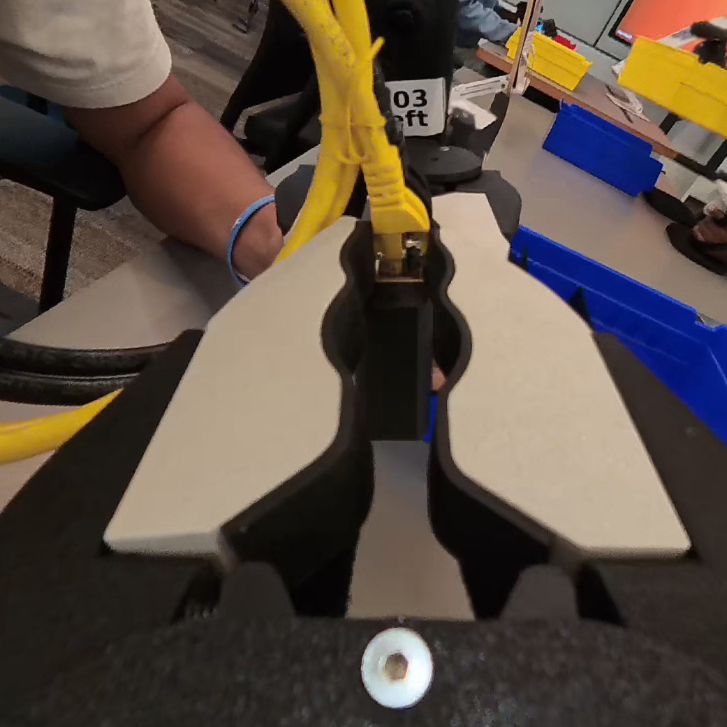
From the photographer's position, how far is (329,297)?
0.329 feet

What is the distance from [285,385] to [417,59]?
0.639 ft

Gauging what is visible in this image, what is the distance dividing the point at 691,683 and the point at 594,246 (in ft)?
3.150

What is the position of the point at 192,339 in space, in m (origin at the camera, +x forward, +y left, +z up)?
(0.093, 0.027, 0.005)

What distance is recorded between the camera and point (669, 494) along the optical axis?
0.226 ft

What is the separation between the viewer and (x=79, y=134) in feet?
1.466

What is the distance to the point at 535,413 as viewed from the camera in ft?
0.260

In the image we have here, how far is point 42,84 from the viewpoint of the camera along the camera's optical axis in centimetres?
38.4

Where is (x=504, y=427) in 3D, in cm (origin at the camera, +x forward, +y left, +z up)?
(7.8, -2.0, -0.8)

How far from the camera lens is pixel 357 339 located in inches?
4.10

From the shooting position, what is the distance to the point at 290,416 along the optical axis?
0.081 metres

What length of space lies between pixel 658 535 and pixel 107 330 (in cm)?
36.3

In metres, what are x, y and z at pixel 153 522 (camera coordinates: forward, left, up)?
(0.070, 0.024, -0.017)

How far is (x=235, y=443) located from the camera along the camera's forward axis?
0.078 meters

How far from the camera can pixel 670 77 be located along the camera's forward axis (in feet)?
3.569
